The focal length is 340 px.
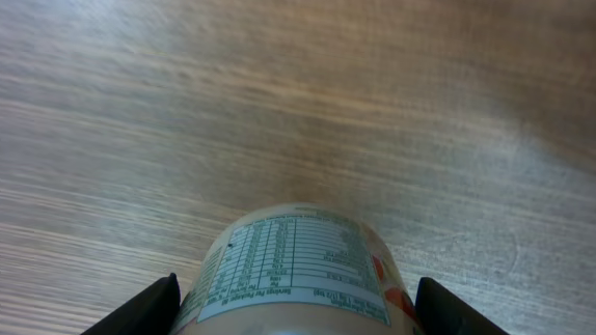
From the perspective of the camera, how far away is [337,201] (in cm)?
15.4

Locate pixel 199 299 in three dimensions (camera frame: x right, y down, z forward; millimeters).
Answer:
(-22, 30, 76)

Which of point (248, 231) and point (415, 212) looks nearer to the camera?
point (248, 231)

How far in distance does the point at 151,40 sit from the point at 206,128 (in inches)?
1.57

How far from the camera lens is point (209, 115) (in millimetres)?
143

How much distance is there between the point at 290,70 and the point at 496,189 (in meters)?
0.104

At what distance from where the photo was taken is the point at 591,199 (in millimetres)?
148

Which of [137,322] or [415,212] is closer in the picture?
[137,322]

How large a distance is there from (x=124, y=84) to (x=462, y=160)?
0.147 m

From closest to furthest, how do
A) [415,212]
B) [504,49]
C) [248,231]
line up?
[248,231] → [504,49] → [415,212]

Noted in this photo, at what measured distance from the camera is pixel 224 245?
0.090 metres

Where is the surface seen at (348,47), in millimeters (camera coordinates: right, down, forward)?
(19, -47, 131)

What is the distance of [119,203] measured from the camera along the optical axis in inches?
6.27

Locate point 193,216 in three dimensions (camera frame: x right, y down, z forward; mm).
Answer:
(-50, 23, 160)

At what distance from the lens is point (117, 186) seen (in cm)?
15.6

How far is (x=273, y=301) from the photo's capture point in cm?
6.6

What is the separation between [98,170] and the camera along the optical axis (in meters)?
0.154

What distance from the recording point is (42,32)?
134 millimetres

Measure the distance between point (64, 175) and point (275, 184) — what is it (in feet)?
0.325

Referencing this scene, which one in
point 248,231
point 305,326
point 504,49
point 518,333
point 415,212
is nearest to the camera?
point 305,326

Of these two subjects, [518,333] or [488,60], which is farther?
[518,333]

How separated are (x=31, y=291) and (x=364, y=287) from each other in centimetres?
19.8
